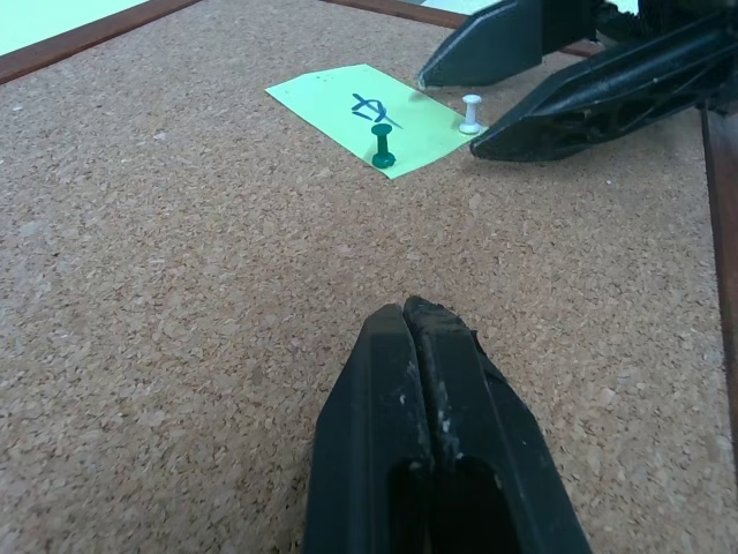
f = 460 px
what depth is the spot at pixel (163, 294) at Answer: approx. 10.9 cm
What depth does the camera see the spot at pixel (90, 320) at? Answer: approx. 10.3 cm
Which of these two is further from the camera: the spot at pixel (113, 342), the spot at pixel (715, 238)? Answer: the spot at pixel (715, 238)
